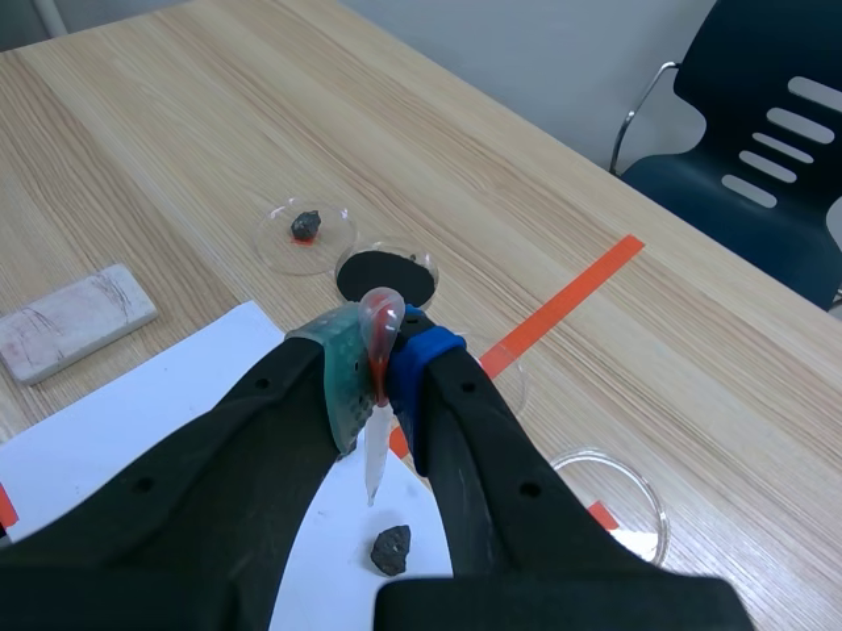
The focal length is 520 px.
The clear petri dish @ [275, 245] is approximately 9 cm in width.
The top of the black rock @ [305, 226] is 2 cm above the table.
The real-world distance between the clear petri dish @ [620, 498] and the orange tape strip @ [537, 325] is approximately 15 cm.
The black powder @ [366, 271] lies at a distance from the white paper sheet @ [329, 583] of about 25 cm.
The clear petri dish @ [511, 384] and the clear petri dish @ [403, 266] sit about 14 cm from each other.
